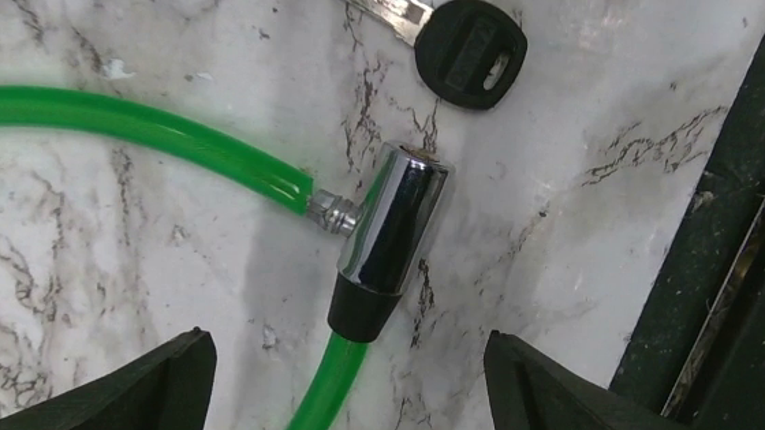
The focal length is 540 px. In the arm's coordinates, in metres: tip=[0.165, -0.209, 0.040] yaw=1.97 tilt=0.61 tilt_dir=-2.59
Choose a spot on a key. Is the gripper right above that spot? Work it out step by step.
Key: at (471, 52)
Going straight down, the gripper lands at: (354, 333)
Offset right in the image ≈ 0.032 m
Offset up in the image ≈ 0.079 m
Image right, in the arm's axes = (cos(yaw), sin(yaw)) = (cos(1.97), sin(1.97)) = (-0.389, 0.921)
Image up, in the arm's axes = (-sin(yaw), cos(yaw)) = (-0.921, -0.389)
Move = offset right * image right + offset up * image up = 0.032 * (-0.389, 0.921) + 0.079 * (-0.921, -0.389) = (-0.085, -0.001) m
New position = tip + move = (0.165, -0.209) + (-0.085, -0.001) = (0.080, -0.210) m
Distance to move = sqrt((-0.085)^2 + (-0.001)^2) = 0.085 m
Lined up (within 0.02 m)? 0.085 >= 0.02, so no
